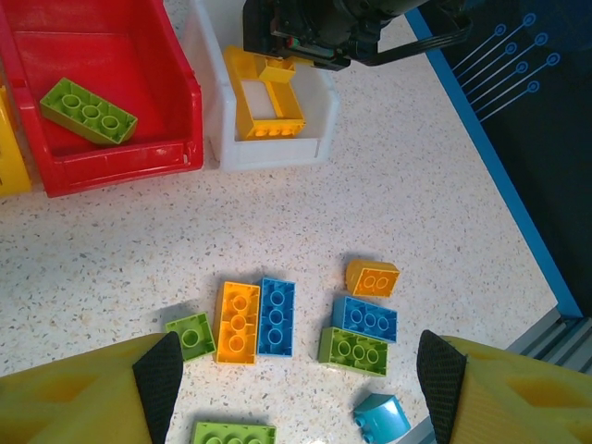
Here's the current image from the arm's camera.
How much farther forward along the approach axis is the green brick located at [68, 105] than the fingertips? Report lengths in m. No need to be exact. 0.24 m
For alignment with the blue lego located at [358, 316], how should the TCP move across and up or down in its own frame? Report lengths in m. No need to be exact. right by 0.06 m, down by 0.17 m
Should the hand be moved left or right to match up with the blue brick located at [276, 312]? left
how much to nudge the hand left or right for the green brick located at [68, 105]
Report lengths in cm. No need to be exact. left by 19 cm
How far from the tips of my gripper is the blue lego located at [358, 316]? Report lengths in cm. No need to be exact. 27 cm
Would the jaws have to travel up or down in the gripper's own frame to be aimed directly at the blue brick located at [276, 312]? down
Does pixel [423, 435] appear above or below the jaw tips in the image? below
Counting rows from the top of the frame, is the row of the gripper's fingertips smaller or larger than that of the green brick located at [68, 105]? larger
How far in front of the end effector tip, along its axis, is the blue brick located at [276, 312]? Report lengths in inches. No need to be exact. 7 in
